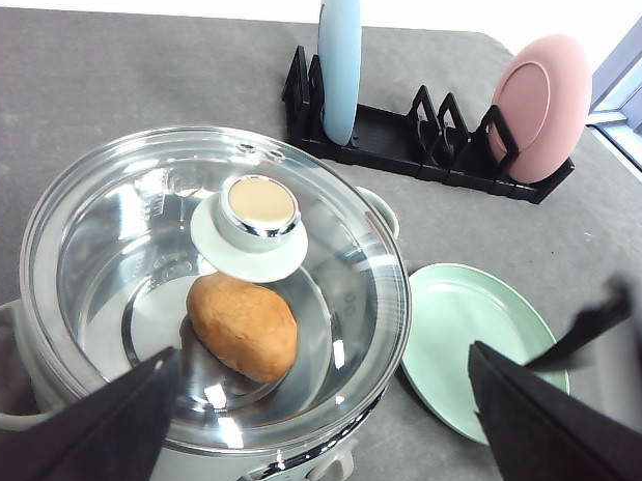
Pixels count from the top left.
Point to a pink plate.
<536, 104>
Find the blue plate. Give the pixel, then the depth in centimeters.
<339, 62>, 50.9 cm
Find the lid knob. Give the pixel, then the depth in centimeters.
<258, 207>, 26.8 cm
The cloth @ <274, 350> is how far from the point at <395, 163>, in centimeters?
I can't see the cloth here.
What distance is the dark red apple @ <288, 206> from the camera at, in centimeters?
I can't answer that: there isn't a dark red apple in the photo.
